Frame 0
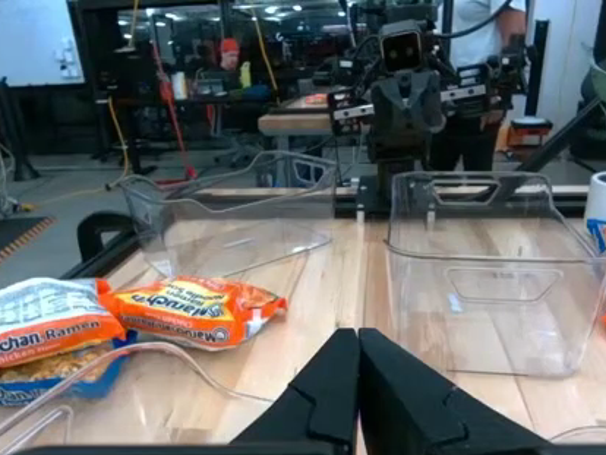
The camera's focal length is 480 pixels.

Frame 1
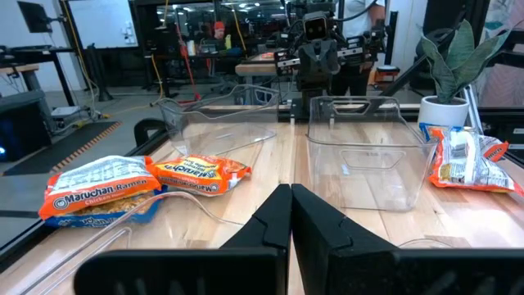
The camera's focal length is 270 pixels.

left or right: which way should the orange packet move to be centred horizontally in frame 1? Right.
